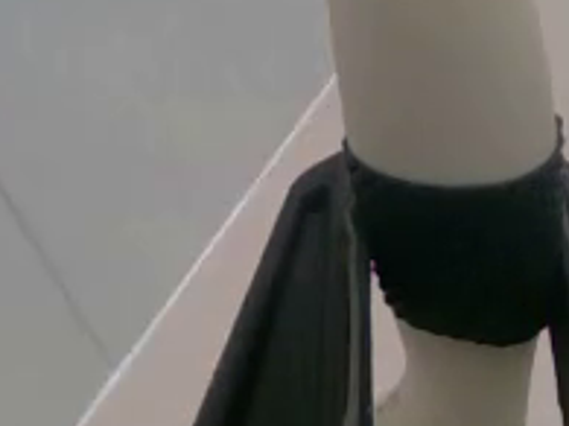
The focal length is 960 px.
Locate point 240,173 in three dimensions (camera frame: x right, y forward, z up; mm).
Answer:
(-34, 811, 33)

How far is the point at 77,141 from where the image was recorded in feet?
2.14

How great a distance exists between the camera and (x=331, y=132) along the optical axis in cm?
85.5

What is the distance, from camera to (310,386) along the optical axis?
8.1 cm

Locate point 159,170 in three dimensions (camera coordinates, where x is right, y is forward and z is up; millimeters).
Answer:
(-91, 726, 32)

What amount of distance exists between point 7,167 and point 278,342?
548 mm

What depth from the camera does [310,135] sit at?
862mm

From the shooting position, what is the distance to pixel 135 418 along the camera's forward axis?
0.65 m

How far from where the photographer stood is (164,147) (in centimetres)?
72.7

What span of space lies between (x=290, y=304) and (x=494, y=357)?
3.1 cm

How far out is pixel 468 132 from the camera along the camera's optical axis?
89 millimetres

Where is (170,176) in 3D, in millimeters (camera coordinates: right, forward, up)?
(-84, 736, 28)

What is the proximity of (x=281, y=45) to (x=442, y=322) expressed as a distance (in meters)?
0.76

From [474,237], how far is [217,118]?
693 millimetres

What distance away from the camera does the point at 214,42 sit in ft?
2.52

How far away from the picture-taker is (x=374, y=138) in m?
0.09

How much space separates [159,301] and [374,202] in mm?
650
